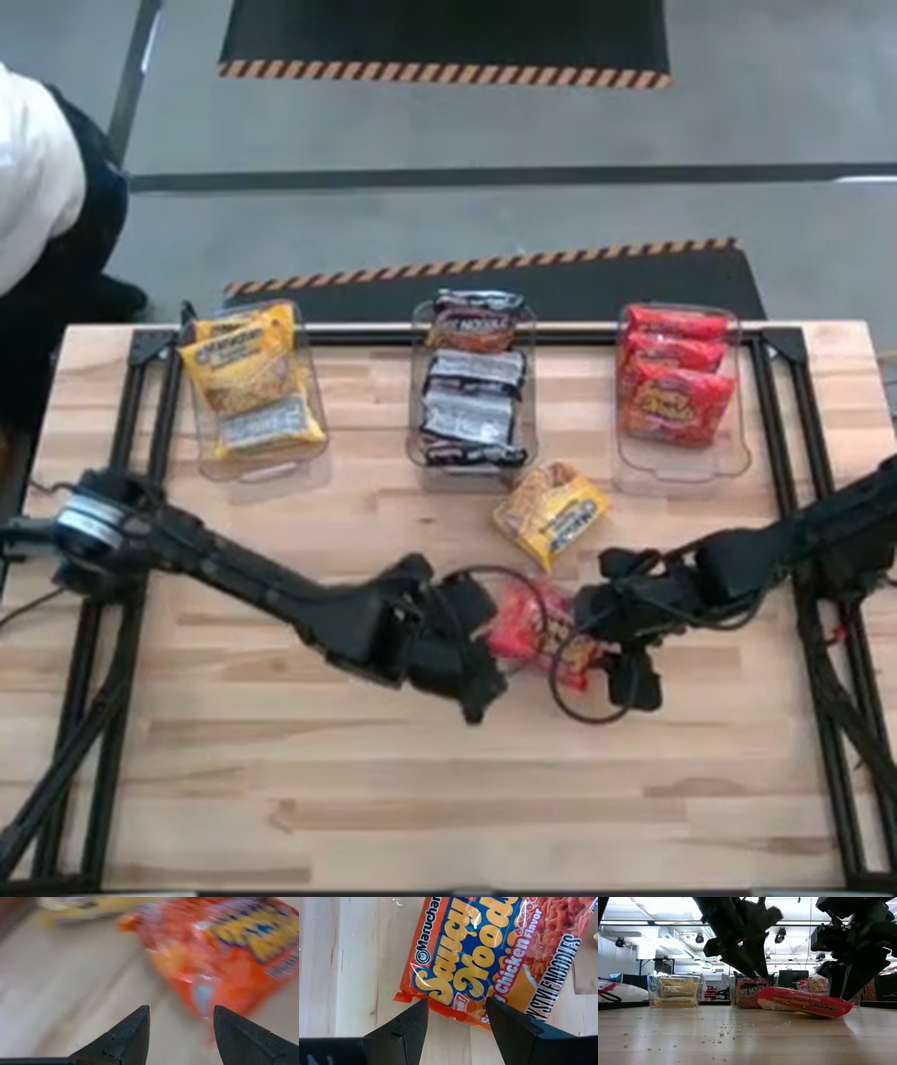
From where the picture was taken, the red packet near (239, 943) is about 160 millimeters away.
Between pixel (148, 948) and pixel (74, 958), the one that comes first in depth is pixel (148, 948).
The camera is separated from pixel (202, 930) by 165 millimeters.
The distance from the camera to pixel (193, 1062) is 168 millimeters.
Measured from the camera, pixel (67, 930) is 218 millimeters away.
